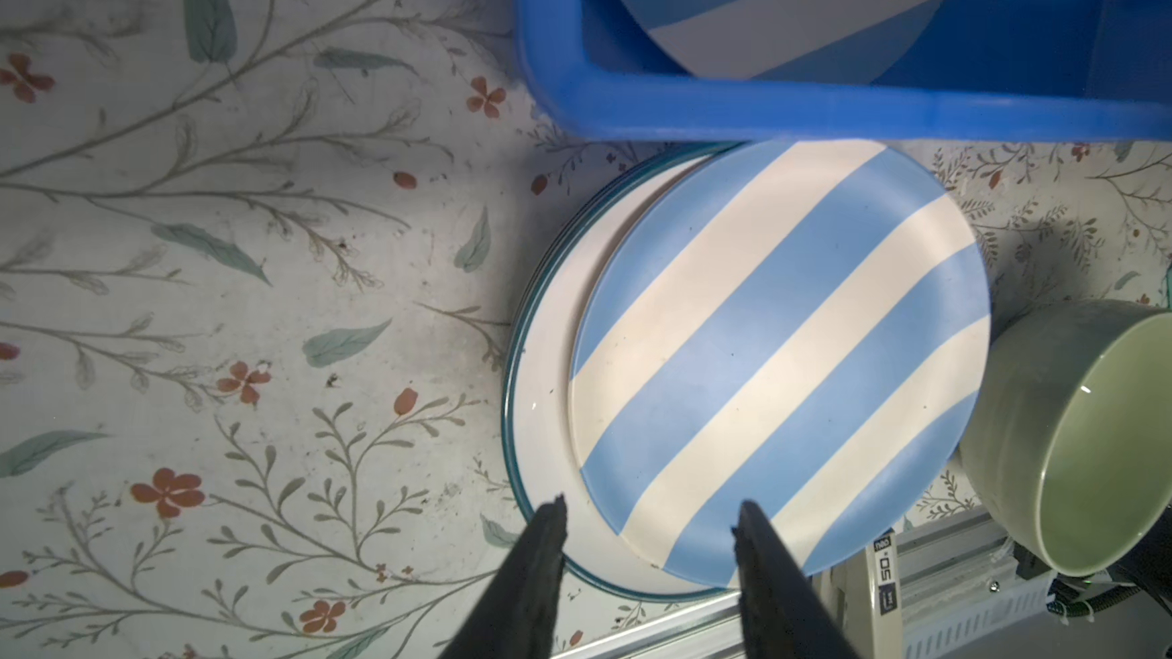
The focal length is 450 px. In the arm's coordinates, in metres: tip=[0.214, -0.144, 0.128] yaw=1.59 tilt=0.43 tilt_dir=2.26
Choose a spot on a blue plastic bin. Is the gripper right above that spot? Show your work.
Blue plastic bin: pixel (1107, 28)
Where the gripper would land: (562, 363)
Error right in the image ~ 0.332 m
Error up in the image ~ 0.147 m
Image right, in the arm's axes = (cos(yaw), sin(yaw)) = (cos(1.59), sin(1.59)) = (-0.019, 1.000)
Image up, in the arm's axes = (-sin(yaw), cos(yaw)) = (-1.000, -0.019)
Move = error right * image right + error up * image up = 0.332 * (-0.019, 1.000) + 0.147 * (-1.000, -0.019) = (-0.153, 0.329) m
New position = tip + move = (0.214, -0.144) + (-0.153, 0.329) = (0.061, 0.185) m
Length of the move = sqrt((-0.153)**2 + 0.329**2) = 0.363 m
Lined up (within 0.02 m)? 0.363 >= 0.02, so no
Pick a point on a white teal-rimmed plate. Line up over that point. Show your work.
White teal-rimmed plate: pixel (606, 564)
Where the gripper would land: (562, 363)
Error right in the image ~ 0.015 m
Error up in the image ~ -0.087 m
Image right, in the arm's axes = (cos(yaw), sin(yaw)) = (cos(1.59), sin(1.59)) = (-0.019, 1.000)
Image up, in the arm's axes = (-sin(yaw), cos(yaw)) = (-1.000, -0.019)
Move = error right * image right + error up * image up = 0.015 * (-0.019, 1.000) + (-0.087) * (-1.000, -0.019) = (0.087, 0.017) m
New position = tip + move = (0.214, -0.144) + (0.087, 0.017) = (0.301, -0.127) m
Length of the move = sqrt(0.087**2 + 0.017**2) = 0.089 m
Lined up before moving (within 0.02 m)? 0.089 >= 0.02, so no
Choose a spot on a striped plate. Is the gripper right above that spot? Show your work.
Striped plate: pixel (780, 349)
Where the gripper would land: (562, 363)
Error right in the image ~ 0.096 m
Error up in the image ~ -0.004 m
Image right, in the arm's axes = (cos(yaw), sin(yaw)) = (cos(1.59), sin(1.59)) = (-0.019, 1.000)
Image up, in the arm's axes = (-sin(yaw), cos(yaw)) = (-1.000, -0.019)
Move = error right * image right + error up * image up = 0.096 * (-0.019, 1.000) + (-0.004) * (-1.000, -0.019) = (0.002, 0.096) m
New position = tip + move = (0.214, -0.144) + (0.002, 0.096) = (0.216, -0.048) m
Length of the move = sqrt(0.002**2 + 0.096**2) = 0.096 m
Lined up (within 0.02 m)? 0.096 >= 0.02, so no
